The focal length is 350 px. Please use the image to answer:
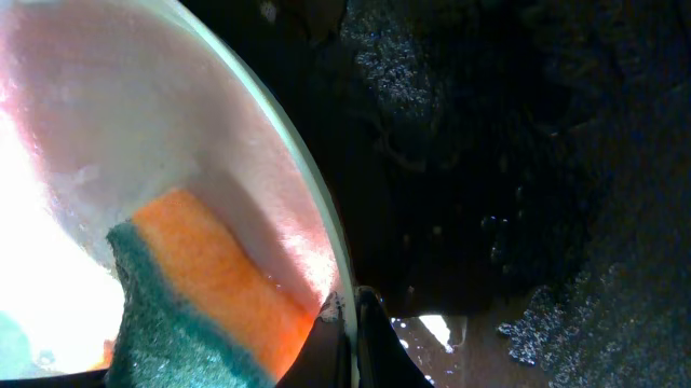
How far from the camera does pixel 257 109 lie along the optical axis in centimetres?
9.2

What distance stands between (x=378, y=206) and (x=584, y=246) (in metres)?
0.048

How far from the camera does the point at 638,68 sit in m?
0.065

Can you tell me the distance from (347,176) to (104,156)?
0.281ft

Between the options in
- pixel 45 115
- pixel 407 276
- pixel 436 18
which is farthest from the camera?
pixel 45 115

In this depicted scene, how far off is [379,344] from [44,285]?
0.151 meters

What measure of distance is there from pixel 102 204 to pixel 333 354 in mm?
107

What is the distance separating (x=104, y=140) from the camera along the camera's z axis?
0.114m

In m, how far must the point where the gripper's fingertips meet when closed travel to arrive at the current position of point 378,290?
0.013

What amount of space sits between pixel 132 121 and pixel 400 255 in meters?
0.091

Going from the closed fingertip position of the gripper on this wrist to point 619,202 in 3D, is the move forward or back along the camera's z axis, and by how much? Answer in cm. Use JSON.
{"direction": "back", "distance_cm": 2.1}

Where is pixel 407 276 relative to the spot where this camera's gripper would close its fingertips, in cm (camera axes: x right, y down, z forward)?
(1.8, -1.2, 0.0)

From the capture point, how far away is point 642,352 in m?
0.082

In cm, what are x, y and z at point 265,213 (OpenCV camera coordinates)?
(-2.2, 0.6, 10.2)

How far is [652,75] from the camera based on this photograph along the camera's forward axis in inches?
2.57

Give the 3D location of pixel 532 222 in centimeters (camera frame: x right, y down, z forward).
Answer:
(4.4, 0.7, 8.1)

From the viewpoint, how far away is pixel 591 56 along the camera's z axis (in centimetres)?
6.7

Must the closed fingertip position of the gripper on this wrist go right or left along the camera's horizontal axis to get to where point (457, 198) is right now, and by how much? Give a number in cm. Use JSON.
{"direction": "right", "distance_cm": 2.8}

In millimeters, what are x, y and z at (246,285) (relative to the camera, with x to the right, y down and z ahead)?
(-29, 28, 106)

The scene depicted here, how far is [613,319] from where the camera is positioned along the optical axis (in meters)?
0.082

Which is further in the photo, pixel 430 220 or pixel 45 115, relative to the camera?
pixel 45 115

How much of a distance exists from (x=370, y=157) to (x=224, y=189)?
4.6cm

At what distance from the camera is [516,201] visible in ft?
0.262

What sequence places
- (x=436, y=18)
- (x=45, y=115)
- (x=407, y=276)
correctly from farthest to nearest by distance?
(x=45, y=115), (x=407, y=276), (x=436, y=18)

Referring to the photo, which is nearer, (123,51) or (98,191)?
(123,51)

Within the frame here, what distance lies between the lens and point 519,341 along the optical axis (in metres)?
0.091

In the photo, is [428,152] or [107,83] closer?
[428,152]
